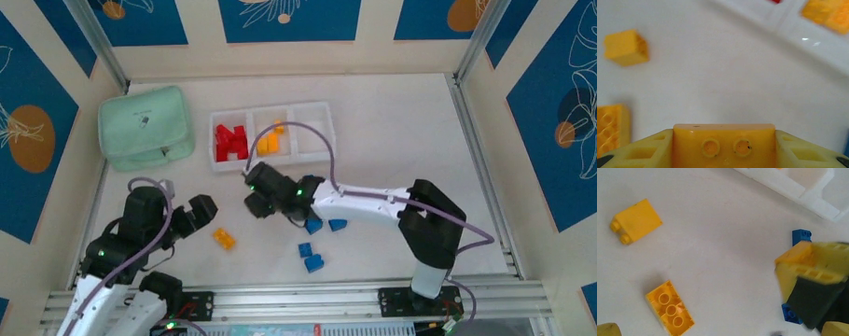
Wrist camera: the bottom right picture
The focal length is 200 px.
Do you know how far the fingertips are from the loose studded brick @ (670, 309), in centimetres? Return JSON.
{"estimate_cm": 14.6}
